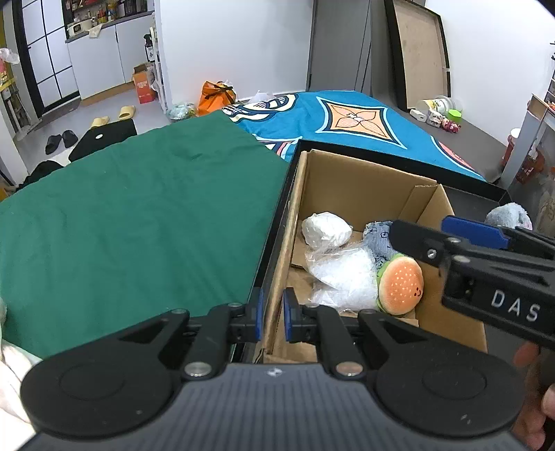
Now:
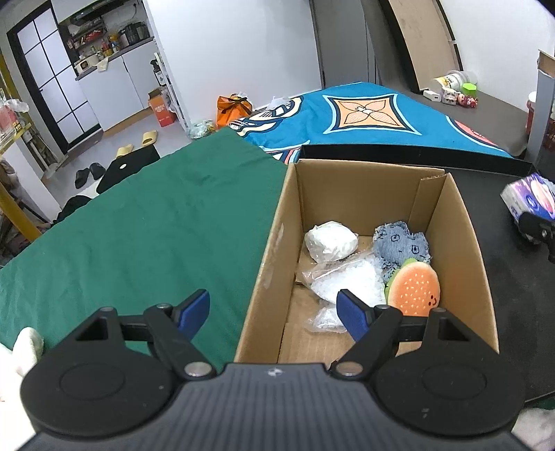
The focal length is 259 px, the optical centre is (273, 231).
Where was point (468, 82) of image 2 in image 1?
[454, 109]
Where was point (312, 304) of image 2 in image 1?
[306, 287]
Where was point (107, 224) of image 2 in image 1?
[86, 189]
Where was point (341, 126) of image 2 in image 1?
[332, 128]
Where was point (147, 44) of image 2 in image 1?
[144, 17]
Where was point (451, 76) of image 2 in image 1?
[439, 100]
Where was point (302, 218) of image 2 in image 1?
[300, 205]
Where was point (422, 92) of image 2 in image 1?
[409, 110]
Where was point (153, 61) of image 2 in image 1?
[147, 36]
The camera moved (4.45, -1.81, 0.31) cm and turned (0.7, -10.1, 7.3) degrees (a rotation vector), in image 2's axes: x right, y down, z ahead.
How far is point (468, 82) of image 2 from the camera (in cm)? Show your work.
Same point in image 1: (454, 109)
Lens distortion: too large to triangulate
Estimated depth ≈ 53.8 cm
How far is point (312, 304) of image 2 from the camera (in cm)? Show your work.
Same point in image 1: (306, 287)
Lens distortion: small
With the camera's turn undone = (306, 287) rotated by (-0.7, 10.1, -7.3) degrees = (362, 285)
Shift in x = 362 − 312 = 50 px
Pixels from centre = 362 − 273 = 89 px
Depth = (focal length × move right − pixels from centre × move ahead) ÷ shift = (259 × 4.45 − 89 × 0.31) ÷ 50 = (1152.55 − 27.59) ÷ 50 = 1124.96 ÷ 50 = 22.5 cm
